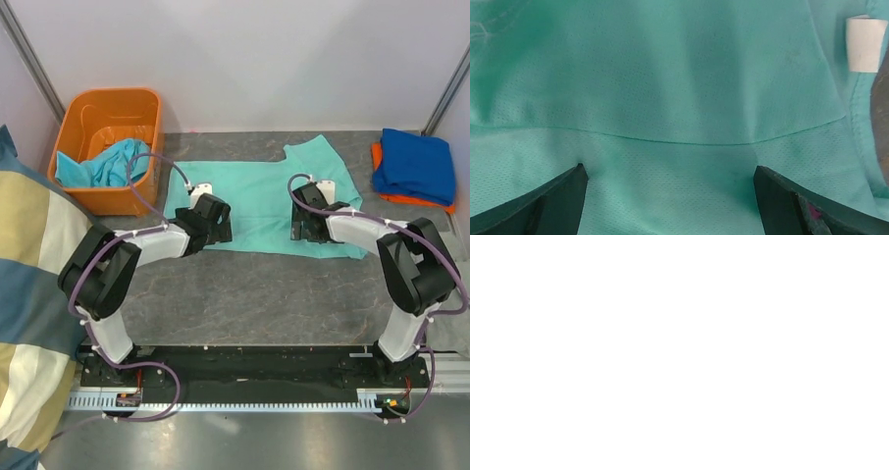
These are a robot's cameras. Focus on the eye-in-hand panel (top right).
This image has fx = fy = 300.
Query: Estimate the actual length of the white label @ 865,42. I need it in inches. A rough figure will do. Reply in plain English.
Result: From one end to the other, the white label @ 865,42 is roughly 1 inch.
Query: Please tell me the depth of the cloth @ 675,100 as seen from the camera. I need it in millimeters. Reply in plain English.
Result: The cloth @ 675,100 sits 148 millimeters from the camera.
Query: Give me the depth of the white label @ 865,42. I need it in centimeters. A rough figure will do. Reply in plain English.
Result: The depth of the white label @ 865,42 is 15 centimeters.
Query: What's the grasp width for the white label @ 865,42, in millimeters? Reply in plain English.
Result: The white label @ 865,42 measures 17 millimeters across.
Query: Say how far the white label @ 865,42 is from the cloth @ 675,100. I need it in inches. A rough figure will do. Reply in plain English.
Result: Measured point to point, the white label @ 865,42 and the cloth @ 675,100 are 4 inches apart.
